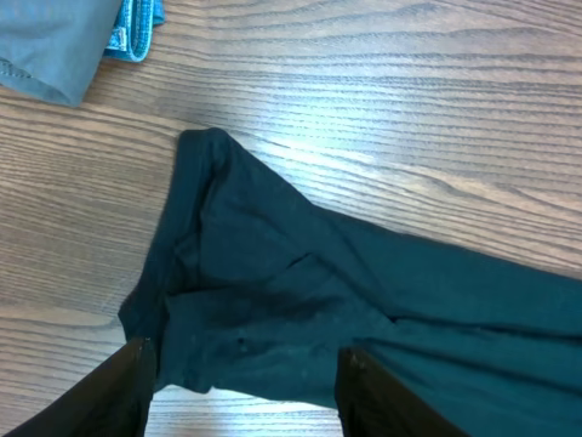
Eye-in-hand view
> How far do I shift left or right to line up with the cloth at pixel (280, 283)? (in millimetres)
right: 25
> How far ahead of the fingertips, along the gripper's axis, is the cloth at pixel (280, 283)? (in millimetres) Number only.
184
